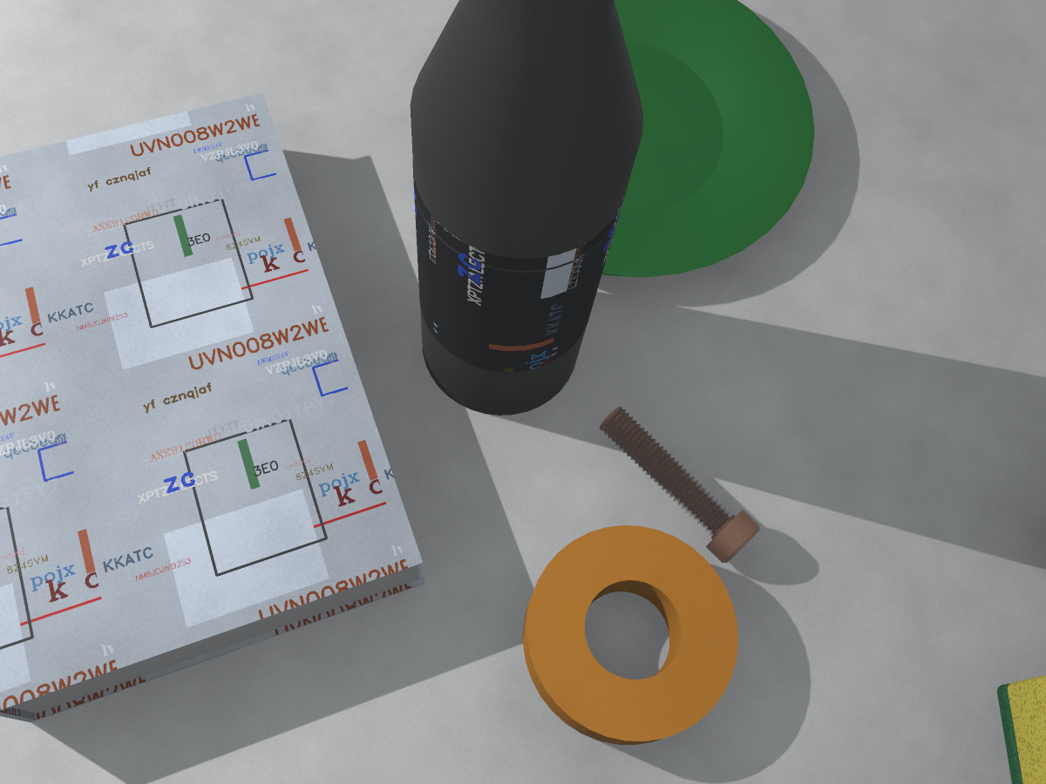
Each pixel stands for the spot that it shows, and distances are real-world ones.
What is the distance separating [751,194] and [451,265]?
0.563 feet

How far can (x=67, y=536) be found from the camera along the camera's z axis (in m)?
0.311

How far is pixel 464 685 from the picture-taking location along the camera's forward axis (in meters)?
0.333

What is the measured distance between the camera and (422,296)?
0.327 meters

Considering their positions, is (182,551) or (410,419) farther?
(410,419)

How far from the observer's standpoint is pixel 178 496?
31.9 centimetres

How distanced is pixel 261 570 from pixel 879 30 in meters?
0.361

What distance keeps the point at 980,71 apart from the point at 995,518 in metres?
0.212

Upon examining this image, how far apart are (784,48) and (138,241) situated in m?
0.277

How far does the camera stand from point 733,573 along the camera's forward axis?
0.354 metres

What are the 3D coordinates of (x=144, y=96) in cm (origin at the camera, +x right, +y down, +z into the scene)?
(-15.8, -12.3, 41.5)

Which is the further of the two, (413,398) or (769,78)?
(769,78)

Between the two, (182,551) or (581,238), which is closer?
(581,238)

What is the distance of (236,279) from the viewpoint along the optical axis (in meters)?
0.350

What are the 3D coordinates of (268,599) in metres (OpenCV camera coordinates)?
(-0.079, 0.064, 0.308)

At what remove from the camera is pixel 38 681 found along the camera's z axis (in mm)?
294

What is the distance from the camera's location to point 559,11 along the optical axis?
203 millimetres
